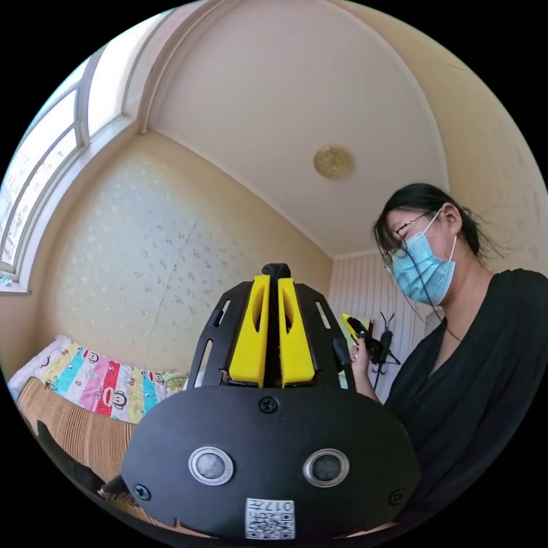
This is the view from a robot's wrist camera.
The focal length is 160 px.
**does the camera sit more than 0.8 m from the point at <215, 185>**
yes

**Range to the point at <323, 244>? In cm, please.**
It's roughly 300.9 cm from the lens.

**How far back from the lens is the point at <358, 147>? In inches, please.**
48.2 in or so.

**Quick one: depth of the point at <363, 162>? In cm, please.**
About 137.3 cm from the camera.

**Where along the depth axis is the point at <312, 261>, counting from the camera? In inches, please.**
114.5 in, roughly.

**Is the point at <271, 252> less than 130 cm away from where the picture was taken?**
no

